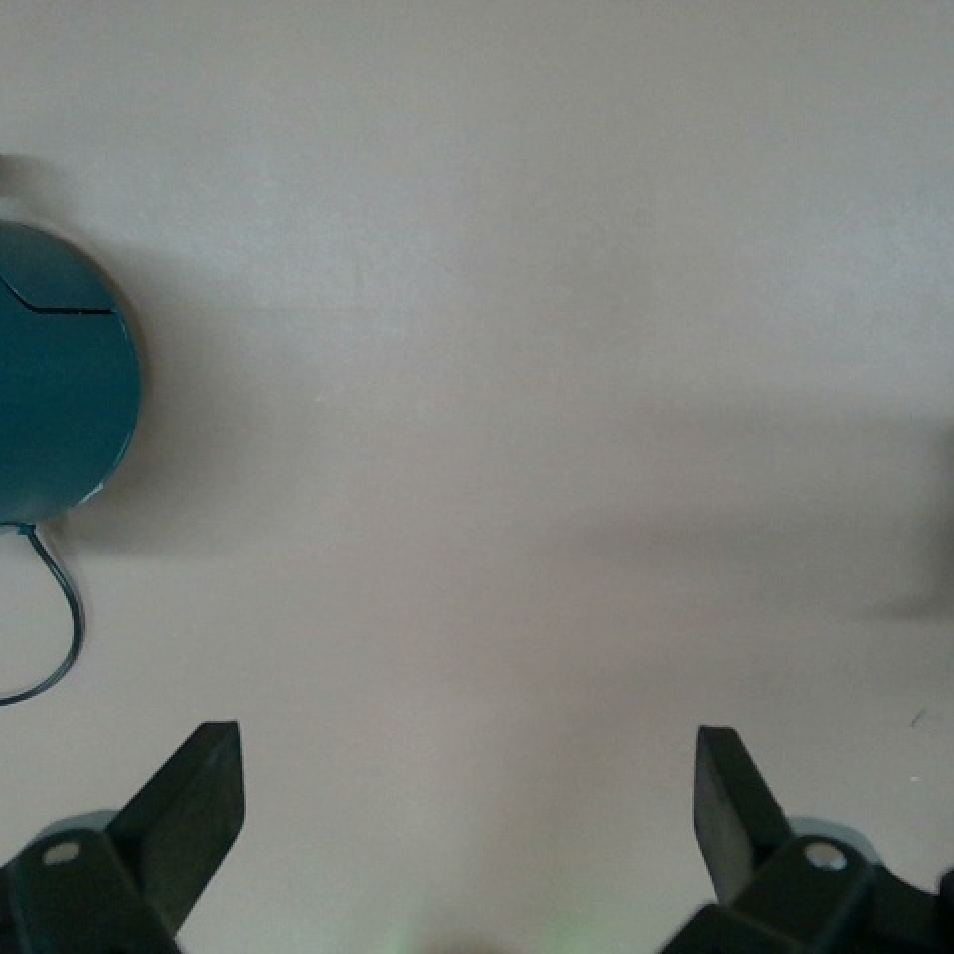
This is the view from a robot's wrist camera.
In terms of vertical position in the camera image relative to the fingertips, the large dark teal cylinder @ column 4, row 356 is further up.
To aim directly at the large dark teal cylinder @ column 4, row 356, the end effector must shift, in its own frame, up.
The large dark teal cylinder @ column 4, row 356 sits 42.3 cm from the gripper's fingertips.
